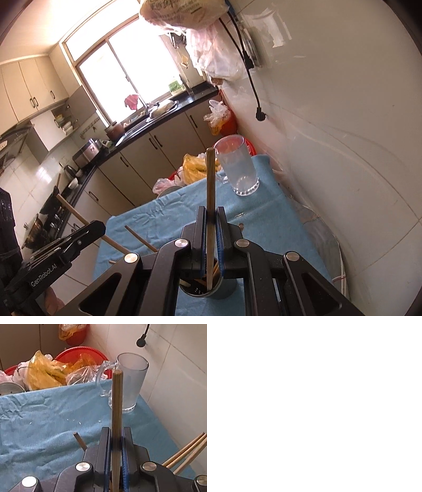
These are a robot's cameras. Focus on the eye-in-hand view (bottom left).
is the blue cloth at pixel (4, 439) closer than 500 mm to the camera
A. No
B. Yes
B. Yes
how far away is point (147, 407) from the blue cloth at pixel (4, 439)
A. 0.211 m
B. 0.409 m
B. 0.409 m
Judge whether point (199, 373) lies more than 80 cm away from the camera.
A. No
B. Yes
A. No
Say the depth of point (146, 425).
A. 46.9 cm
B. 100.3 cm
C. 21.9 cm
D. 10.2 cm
A. 46.9 cm
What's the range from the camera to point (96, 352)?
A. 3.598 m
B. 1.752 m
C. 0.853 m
C. 0.853 m
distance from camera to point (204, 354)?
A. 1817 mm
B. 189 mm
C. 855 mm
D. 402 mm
D. 402 mm
